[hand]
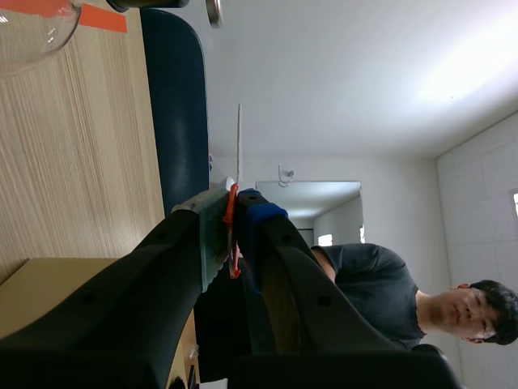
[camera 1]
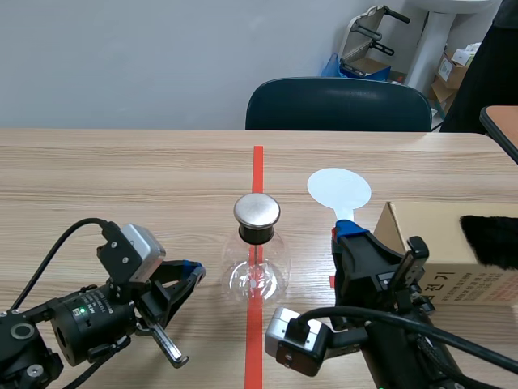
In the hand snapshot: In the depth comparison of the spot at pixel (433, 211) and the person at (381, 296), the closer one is the person at (381, 296).
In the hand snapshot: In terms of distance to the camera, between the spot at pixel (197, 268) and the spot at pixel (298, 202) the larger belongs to the spot at pixel (298, 202).
